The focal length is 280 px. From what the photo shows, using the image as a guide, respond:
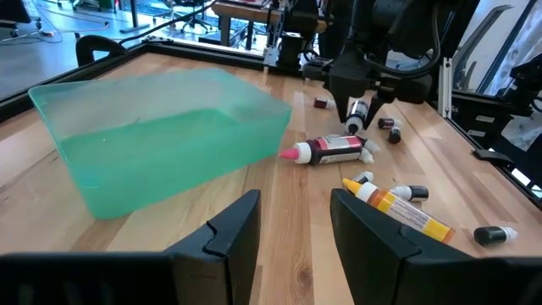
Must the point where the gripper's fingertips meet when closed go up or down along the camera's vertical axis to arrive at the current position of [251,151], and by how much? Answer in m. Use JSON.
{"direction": "up", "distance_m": 0.024}

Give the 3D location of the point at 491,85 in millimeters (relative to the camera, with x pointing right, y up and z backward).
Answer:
(1808, 570, -2240)

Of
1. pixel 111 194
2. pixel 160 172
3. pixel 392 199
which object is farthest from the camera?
pixel 392 199

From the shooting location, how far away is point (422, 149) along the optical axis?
471mm

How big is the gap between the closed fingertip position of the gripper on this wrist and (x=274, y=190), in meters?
0.218

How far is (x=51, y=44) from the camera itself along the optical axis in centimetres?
310.5

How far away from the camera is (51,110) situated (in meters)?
0.317

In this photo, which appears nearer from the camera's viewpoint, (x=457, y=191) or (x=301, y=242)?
(x=301, y=242)

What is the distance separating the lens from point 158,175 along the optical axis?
0.266m

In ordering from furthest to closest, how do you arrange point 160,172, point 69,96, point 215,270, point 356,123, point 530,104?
point 530,104 → point 356,123 → point 69,96 → point 160,172 → point 215,270

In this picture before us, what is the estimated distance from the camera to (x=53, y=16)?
3590mm

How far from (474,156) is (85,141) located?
61.4cm

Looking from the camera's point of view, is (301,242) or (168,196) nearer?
(301,242)

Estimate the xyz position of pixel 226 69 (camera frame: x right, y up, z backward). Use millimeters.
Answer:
(-115, 214, -683)

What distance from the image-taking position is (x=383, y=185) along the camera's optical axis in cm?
36.4

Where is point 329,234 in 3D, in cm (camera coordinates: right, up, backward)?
(5.8, -8.1, -28.0)

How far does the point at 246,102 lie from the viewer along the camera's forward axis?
427 mm

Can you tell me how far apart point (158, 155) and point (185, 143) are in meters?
0.029

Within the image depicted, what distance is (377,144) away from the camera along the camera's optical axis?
18.18 inches

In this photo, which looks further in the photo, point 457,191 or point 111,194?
point 457,191

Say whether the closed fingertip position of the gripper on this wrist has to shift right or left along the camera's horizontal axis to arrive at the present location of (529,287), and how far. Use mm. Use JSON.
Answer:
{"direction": "right", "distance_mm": 22}

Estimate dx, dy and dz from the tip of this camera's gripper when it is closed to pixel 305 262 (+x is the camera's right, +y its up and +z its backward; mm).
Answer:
(19, -78, -138)

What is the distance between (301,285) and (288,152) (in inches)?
6.89

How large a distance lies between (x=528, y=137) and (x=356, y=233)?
9.276ft

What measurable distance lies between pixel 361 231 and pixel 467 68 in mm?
2595

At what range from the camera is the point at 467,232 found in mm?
311

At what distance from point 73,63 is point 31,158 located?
3.147m
